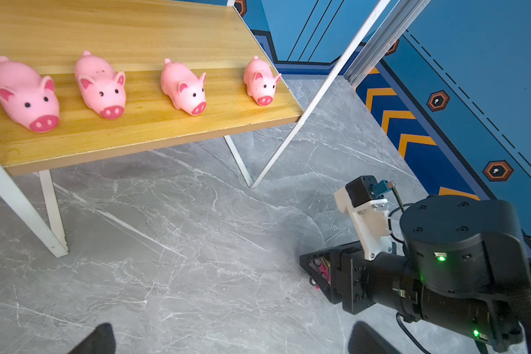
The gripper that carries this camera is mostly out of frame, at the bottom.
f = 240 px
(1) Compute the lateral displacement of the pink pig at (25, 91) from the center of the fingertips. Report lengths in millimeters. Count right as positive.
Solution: -133
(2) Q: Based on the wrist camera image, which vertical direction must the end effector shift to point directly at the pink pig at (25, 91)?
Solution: up
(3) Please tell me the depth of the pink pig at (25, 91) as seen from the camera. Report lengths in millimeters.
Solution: 157
